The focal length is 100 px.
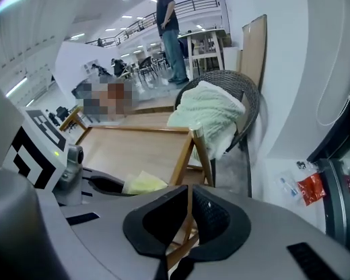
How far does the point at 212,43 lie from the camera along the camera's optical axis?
172.2cm

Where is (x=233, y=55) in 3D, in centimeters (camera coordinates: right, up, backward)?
(68.6, 105.2, -89.3)

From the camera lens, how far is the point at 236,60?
90.6cm

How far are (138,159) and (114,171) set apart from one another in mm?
79

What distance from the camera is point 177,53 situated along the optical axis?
133.3 centimetres

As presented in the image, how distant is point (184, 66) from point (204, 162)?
1.873m

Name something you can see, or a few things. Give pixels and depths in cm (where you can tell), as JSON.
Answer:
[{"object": "person", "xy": [168, 22]}, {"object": "cloth", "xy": [144, 181], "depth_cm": 15.7}, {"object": "green towel", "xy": [208, 112], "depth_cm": 45.0}]

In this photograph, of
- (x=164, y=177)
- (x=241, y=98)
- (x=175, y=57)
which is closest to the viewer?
(x=164, y=177)

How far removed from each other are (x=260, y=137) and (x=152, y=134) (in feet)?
1.943

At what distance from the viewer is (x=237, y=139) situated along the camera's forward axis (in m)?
0.399

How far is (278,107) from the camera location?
25.8cm

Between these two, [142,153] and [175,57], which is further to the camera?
[175,57]

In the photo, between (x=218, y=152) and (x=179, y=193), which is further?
(x=218, y=152)

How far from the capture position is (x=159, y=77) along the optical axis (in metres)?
2.727

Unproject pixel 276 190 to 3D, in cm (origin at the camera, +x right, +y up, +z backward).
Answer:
(40.4, -21.4, -26.7)

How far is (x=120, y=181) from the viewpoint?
0.522 ft

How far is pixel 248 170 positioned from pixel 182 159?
2.504 ft

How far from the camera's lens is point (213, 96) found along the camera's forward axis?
511 millimetres
